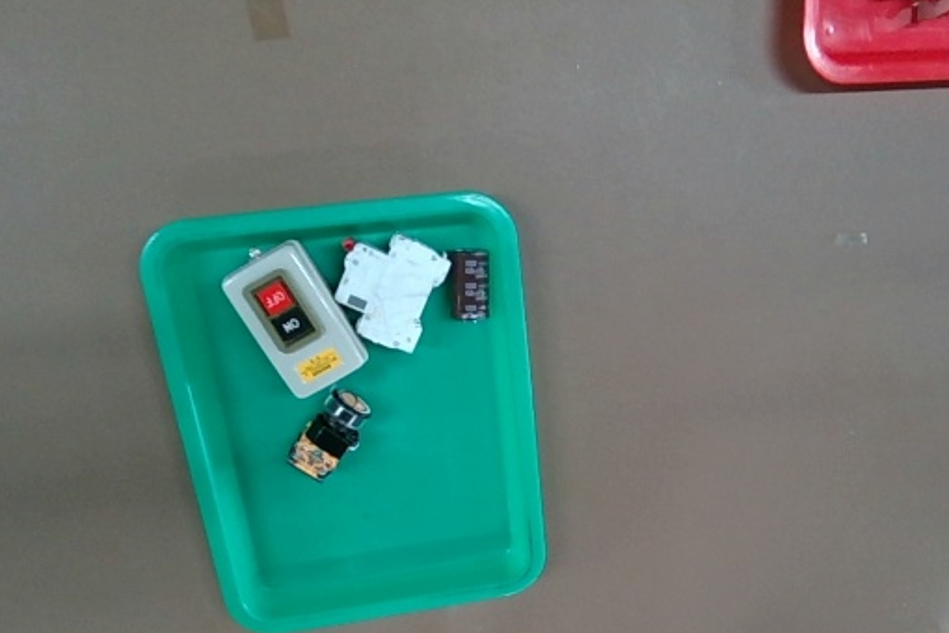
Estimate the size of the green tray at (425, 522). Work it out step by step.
True size ≈ 33.3 cm
Edge pixels: (324, 205), (367, 616)
Size in pixels = √((367 - 324)² + (616 - 205)²) = 413 px
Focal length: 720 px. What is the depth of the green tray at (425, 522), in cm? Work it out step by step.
Depth = focal length × true size / size in pixels = 720 × 33.3 / 413 = 58.1 cm
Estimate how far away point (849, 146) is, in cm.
57.6
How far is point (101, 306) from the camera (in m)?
0.519
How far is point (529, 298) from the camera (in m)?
0.572
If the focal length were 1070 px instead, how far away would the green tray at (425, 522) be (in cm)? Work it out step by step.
Depth = focal length × true size / size in pixels = 1070 × 33.3 / 413 = 86.3 cm
